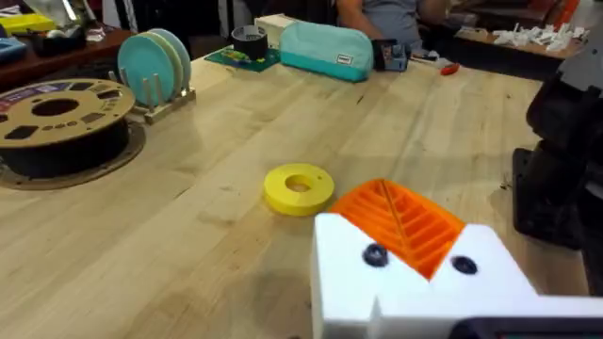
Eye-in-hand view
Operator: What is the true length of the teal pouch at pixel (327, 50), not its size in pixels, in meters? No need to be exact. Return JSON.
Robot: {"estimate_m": 0.23}
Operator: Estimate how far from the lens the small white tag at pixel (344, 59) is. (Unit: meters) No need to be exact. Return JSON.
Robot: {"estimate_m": 0.75}
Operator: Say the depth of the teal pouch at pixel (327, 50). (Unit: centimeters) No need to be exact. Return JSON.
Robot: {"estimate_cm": 76}
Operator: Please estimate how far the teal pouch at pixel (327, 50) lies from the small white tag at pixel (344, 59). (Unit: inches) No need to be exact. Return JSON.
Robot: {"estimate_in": 2}
